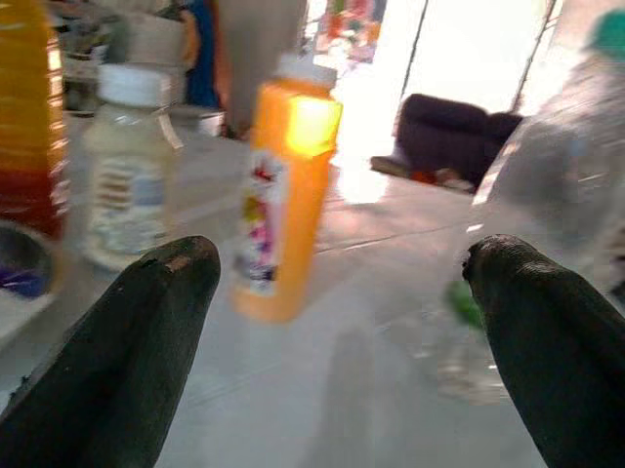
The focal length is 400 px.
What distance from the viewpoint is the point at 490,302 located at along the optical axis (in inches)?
3.48

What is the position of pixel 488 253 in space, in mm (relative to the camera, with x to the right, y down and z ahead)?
(42, 6, 92)

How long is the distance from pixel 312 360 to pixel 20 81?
9.54 inches

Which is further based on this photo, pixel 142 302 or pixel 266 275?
pixel 266 275

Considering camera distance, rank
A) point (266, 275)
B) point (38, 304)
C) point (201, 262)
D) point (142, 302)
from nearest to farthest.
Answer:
point (142, 302) → point (201, 262) → point (38, 304) → point (266, 275)

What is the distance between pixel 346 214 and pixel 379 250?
0.09 metres

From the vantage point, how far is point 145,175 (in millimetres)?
248

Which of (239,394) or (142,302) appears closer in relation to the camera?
(142,302)

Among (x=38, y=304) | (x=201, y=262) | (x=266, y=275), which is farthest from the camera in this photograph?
(x=266, y=275)

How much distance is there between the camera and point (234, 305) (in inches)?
10.66

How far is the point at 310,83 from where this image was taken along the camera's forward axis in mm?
212

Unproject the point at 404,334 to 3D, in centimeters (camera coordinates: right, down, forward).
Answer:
(6.6, 7.5, 27.8)

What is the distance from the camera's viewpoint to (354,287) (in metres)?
0.33

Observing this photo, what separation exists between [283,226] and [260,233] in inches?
0.64

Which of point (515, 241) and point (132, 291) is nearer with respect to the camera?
point (132, 291)

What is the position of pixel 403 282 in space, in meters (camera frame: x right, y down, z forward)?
(0.083, 0.047, 0.352)

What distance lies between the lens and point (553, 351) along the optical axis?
67 mm

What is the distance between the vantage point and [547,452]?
0.07 m

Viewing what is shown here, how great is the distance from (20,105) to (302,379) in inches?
9.29

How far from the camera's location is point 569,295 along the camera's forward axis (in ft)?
0.22

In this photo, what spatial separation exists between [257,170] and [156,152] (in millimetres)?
69

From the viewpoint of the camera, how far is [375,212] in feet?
1.69

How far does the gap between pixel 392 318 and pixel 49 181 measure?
0.26 m
